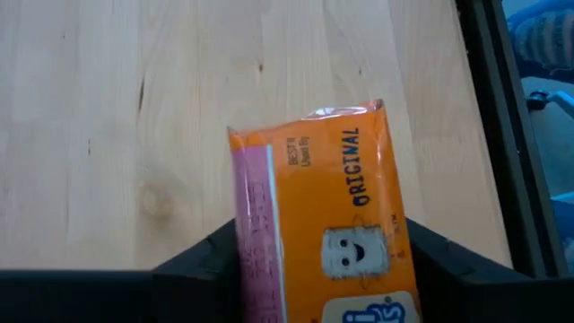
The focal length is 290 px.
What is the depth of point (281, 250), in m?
0.063
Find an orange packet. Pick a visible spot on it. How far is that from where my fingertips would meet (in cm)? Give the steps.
Where the fingertips would meet: pixel (316, 215), depth ≈ 11.0 cm
Orange packet: pixel (319, 223), depth ≈ 6.3 cm
Forward = object depth - fingertip depth = 6.3 - 11.0 = -4.7 cm
Right of the fingertips ≈ -0.4 cm
Down from the fingertips ≈ -0.6 cm
Straight-line distance = sqrt(forward^2 + right^2 + down^2) = sqrt((-4.7)^2 + (-0.4)^2 + (-0.6)^2) = 4.8 cm
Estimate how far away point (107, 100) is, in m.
0.209
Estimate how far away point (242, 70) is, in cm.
20.8
